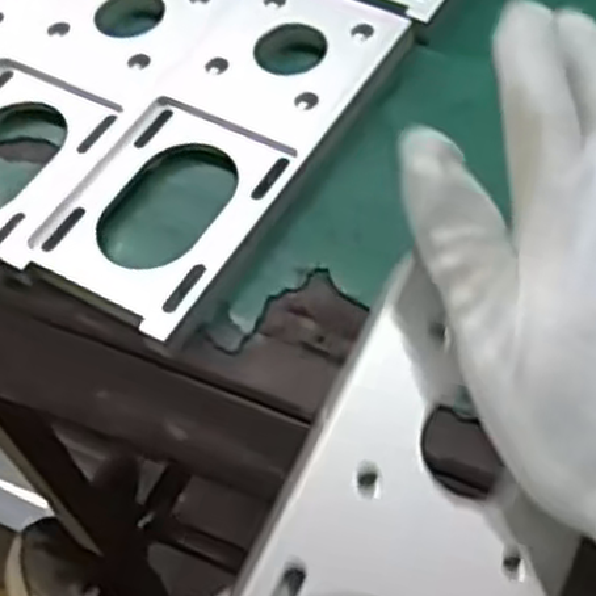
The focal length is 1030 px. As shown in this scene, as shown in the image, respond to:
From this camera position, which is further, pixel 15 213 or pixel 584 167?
pixel 15 213

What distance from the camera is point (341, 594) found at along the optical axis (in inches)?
11.24

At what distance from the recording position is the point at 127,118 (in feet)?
1.544

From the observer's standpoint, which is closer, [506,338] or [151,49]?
[506,338]

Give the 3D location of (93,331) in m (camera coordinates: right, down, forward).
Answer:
(-0.082, 0.013, 0.428)

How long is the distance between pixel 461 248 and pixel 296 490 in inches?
3.21

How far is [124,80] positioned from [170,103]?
0.026 meters

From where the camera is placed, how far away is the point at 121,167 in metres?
0.460

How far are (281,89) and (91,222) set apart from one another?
10.3 centimetres

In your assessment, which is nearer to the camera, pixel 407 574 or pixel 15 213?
pixel 407 574

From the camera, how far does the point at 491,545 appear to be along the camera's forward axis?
30.0 centimetres

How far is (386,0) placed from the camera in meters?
0.486

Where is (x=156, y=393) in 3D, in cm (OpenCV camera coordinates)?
(-7.4, 5.0, 55.3)

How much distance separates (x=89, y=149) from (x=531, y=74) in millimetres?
222

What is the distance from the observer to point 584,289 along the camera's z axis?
28.6 centimetres

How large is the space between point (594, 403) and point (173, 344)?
0.189 metres

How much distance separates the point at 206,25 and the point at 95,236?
0.397 ft

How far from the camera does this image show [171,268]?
431 mm

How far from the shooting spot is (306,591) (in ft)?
0.927

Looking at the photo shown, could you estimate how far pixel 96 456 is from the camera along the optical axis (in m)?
0.953

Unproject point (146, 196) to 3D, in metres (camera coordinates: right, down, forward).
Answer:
(-0.066, -0.045, 0.455)
